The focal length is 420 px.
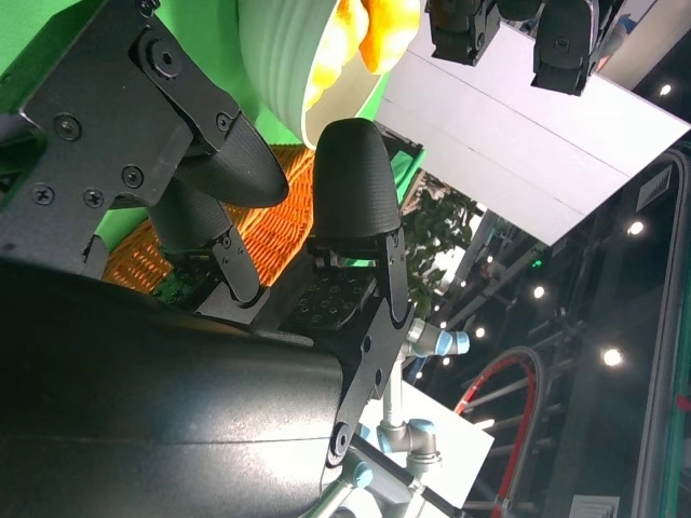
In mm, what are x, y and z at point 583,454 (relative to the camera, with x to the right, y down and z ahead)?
(1762, 1501, 3160)

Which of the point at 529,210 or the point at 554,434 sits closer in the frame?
the point at 529,210

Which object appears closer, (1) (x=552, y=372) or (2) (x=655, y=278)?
(2) (x=655, y=278)

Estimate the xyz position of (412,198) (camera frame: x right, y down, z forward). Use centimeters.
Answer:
(49.3, -49.0, 341.5)

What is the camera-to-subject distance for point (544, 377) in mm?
4338

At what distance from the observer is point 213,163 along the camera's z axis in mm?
85

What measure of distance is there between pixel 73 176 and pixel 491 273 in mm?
6105

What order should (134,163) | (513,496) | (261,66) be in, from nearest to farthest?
1. (134,163)
2. (261,66)
3. (513,496)

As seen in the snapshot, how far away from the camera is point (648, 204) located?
421.9 cm

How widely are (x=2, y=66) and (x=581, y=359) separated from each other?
4436 mm

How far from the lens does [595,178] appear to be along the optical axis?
2.299 m

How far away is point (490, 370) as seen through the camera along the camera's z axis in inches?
204.79

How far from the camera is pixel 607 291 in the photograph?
13.345 feet

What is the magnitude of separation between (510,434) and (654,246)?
7.940ft

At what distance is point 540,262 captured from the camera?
5562 millimetres

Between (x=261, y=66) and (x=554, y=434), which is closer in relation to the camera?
(x=261, y=66)

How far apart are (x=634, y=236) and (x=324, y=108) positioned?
15.360 ft

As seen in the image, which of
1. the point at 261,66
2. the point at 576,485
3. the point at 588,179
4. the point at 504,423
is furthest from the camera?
the point at 504,423

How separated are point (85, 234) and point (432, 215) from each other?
442.8 cm

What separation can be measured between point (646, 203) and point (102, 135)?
5234 mm

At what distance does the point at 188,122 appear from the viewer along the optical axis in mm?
77

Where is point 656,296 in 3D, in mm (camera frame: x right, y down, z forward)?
(2475, 309, 3368)

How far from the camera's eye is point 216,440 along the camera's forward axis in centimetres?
5.9
